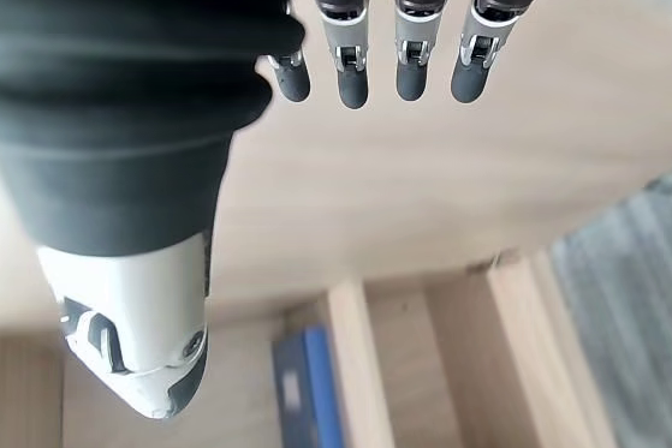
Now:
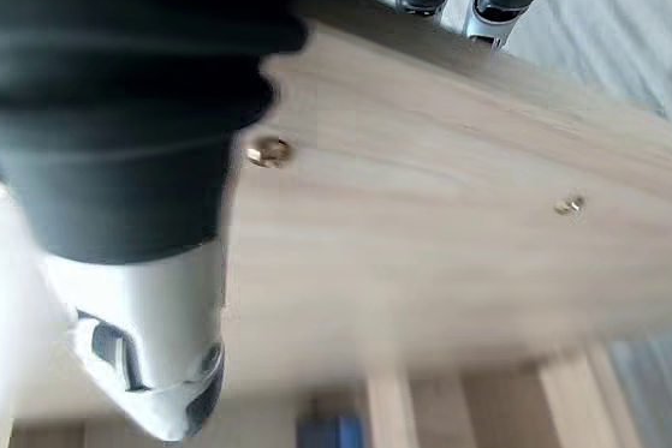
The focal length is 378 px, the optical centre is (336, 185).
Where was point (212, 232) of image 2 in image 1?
on the gripper
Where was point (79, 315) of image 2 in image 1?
on the gripper
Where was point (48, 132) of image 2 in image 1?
on the gripper
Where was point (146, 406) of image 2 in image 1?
on the gripper
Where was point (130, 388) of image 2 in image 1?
on the gripper
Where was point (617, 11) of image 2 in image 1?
out of view
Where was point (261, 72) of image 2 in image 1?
on the gripper
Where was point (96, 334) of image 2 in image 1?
on the gripper
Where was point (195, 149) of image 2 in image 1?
on the gripper
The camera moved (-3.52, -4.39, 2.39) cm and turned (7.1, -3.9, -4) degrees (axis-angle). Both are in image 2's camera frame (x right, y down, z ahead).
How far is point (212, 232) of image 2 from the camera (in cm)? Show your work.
In image 1: it moves with the camera, so can't triangulate
Estimated depth ≈ 6.1 cm
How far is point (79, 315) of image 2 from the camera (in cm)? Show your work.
In image 1: it moves with the camera, so can't triangulate
Estimated depth ≈ 6.6 cm
